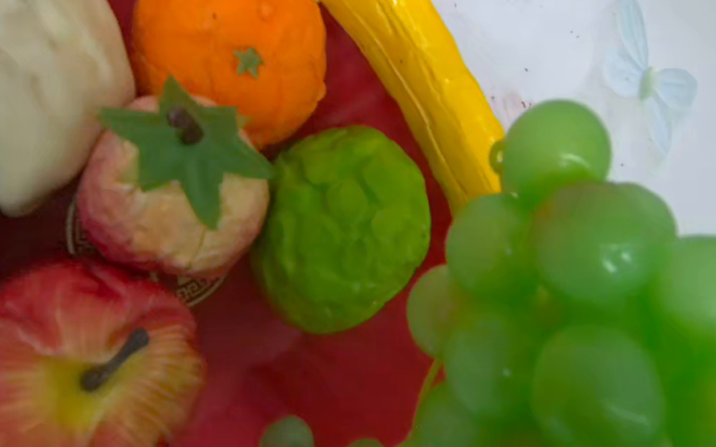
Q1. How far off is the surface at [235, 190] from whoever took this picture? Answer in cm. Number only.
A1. 15.2

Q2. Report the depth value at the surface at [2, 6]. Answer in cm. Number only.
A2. 13.4

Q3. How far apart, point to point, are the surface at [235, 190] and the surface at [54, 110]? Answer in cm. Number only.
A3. 4.8

